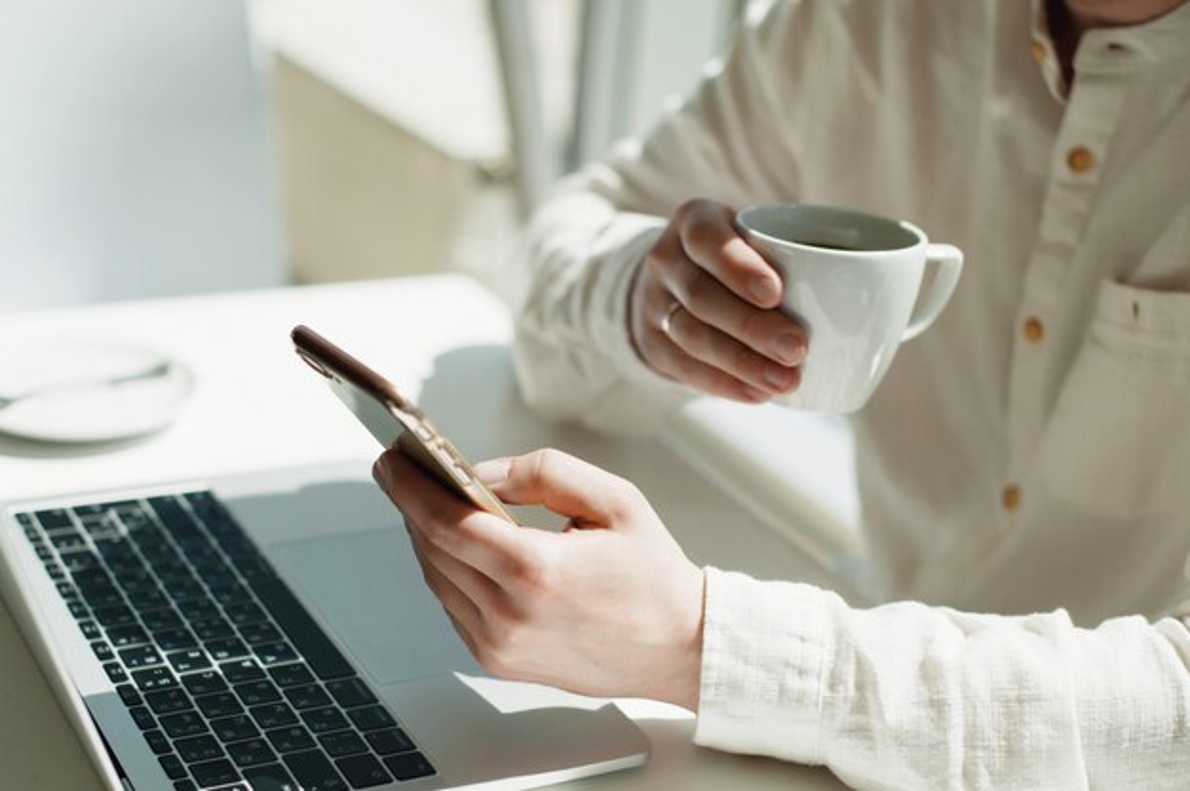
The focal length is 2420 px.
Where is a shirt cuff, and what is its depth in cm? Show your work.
Position in the image: (765, 666)
Opposite edges: (763, 582), (767, 753)
Size in the image = sqrt((767 - 763)**2 + (753 - 582)**2) = 171 px
True size ~ 7.5 cm
Depth = focal length * true size / size in the image = 2420 * 7.5 / 171 = 106.1 cm
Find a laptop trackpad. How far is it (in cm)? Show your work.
Position in the image: (375, 603)
Opposite edges: (282, 542), (476, 672)
Size in the image = sqrt((476 - 282)**2 + (672 - 542)**2) = 234 px
True size ~ 11.2 cm
Depth = focal length * true size / size in the image = 2420 * 11.2 / 234 = 115.8 cm
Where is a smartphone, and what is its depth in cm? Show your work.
Position in the image: (394, 419)
Opposite edges: (293, 329), (514, 523)
Size in the image = sqrt((514 - 293)**2 + (523 - 329)**2) = 294 px
True size ~ 12.0 cm
Depth = focal length * true size / size in the image = 2420 * 12.0 / 294 = 98.8 cm
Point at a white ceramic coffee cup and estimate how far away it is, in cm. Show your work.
Position in the image: (850, 291)
Opposite edges: (820, 206), (879, 383)
Size in the image = sqrt((879 - 820)**2 + (383 - 206)**2) = 187 px
True size ~ 8.6 cm
Depth = focal length * true size / size in the image = 2420 * 8.6 / 187 = 111.3 cm
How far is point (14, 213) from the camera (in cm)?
169.9
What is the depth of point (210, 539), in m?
1.202
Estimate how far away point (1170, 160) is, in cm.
124.2
